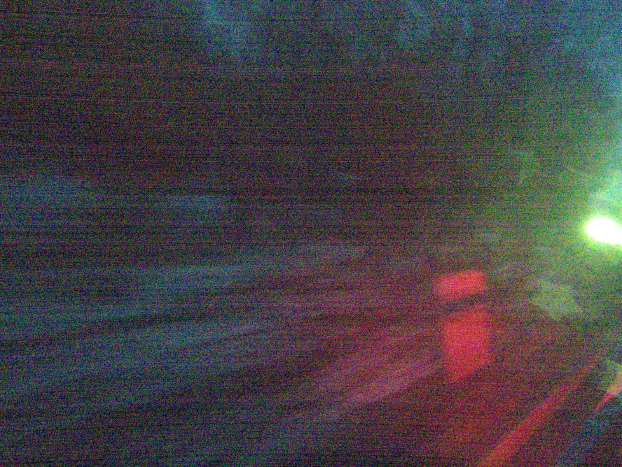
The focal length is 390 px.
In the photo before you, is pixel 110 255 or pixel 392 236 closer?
pixel 110 255

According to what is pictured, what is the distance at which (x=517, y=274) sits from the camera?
7549 millimetres

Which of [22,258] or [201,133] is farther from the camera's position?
[201,133]

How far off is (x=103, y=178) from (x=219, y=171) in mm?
2092

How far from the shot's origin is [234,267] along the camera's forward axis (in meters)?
3.72

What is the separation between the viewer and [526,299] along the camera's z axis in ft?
22.9

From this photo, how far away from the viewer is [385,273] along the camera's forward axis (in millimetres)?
5148

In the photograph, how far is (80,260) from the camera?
3155 millimetres

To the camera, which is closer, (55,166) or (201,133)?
(55,166)

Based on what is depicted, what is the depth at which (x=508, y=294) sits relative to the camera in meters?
6.76

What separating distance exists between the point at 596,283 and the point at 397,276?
7476mm

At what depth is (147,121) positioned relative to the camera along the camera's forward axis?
155 inches

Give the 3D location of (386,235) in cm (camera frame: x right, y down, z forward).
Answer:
(127, 3, 661)

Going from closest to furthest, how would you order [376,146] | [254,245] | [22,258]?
[22,258]
[254,245]
[376,146]

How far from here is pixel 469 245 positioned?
756cm

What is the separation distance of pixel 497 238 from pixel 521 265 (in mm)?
782

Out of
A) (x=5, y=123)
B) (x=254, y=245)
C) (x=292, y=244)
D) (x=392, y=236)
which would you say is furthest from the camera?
(x=392, y=236)

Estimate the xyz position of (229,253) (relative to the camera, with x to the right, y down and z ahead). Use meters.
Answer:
(-0.92, 0.22, 4.32)

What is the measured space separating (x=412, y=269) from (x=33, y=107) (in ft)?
16.3

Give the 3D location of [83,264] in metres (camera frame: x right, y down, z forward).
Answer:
(-1.90, 0.25, 3.12)

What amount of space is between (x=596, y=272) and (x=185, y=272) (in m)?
11.1

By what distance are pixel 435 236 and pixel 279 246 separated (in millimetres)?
3550

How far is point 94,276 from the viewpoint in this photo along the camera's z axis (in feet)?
9.56
